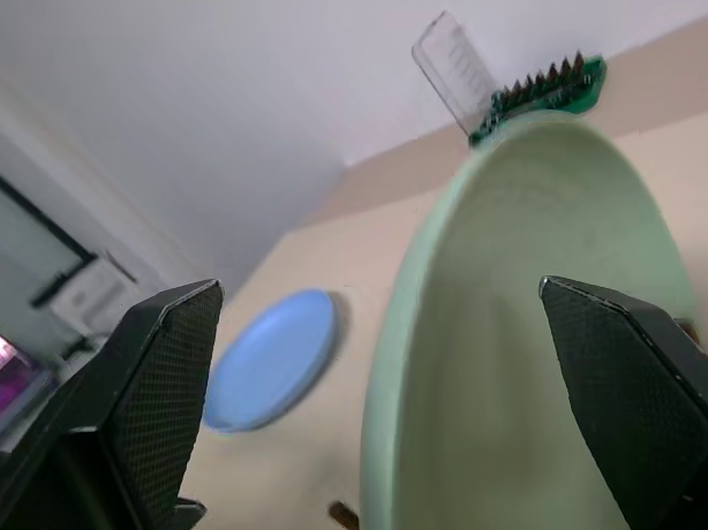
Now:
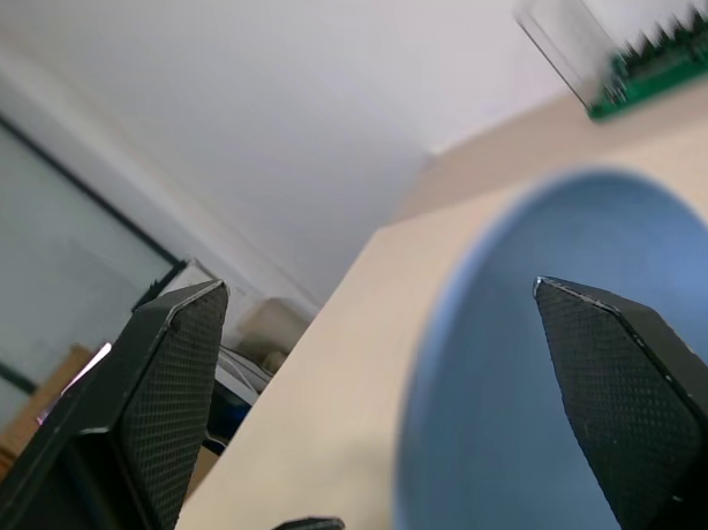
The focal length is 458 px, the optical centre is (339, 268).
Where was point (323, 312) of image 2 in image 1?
[230, 308]
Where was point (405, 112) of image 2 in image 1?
[322, 125]
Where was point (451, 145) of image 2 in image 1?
[362, 160]
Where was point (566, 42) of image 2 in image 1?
[459, 80]
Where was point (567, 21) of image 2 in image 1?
[460, 62]
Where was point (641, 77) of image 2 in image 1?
[511, 118]
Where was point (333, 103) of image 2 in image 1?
[255, 109]
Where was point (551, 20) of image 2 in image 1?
[447, 59]
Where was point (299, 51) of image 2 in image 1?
[224, 55]
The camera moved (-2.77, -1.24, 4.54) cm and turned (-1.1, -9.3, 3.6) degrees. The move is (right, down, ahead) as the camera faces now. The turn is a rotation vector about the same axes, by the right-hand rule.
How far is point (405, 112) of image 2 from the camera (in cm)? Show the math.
Same point in image 1: (322, 125)
Lens distortion: small
With the camera's turn undone = (322, 125) rotated by (1.1, 9.3, -3.6) degrees = (387, 113)
Disparity in x = 387 - 405 = -18 px
Pixels from centre = 387 - 339 = 48 px
Depth = (focal length × move right - pixels from centre × move ahead) / disparity = (458 × (-2.77) - 48 × 4.54) / (-18) = (-1268.66 - 217.92) / (-18) = -1486.58 / (-18) = 82.6 cm
